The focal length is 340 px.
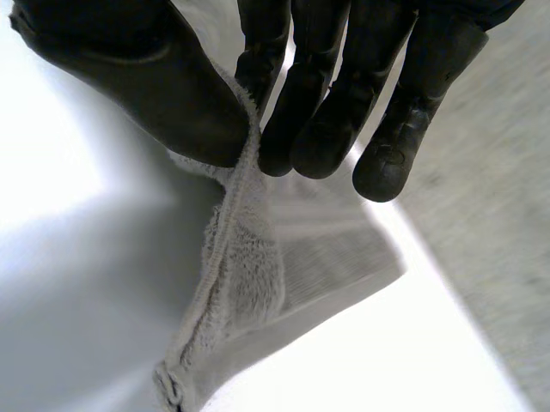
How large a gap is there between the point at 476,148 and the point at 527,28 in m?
0.175

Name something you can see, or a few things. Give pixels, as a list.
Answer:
- towel [244, 257]

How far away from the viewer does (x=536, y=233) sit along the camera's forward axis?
0.484m

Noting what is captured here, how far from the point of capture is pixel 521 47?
0.482 m

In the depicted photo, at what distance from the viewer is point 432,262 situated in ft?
1.792

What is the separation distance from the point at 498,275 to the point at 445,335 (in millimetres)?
145

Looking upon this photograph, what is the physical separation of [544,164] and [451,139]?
0.127 meters

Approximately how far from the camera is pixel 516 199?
1.625ft

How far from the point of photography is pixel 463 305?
0.538 m

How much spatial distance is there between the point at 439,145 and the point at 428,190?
0.250ft

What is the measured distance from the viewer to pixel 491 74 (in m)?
0.504

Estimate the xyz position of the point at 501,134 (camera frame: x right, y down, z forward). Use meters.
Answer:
(0.343, -0.103, 0.501)

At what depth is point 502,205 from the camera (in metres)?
0.506

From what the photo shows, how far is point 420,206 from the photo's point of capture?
1.881ft

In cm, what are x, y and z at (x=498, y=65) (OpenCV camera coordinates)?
(33.7, -20.5, 49.8)
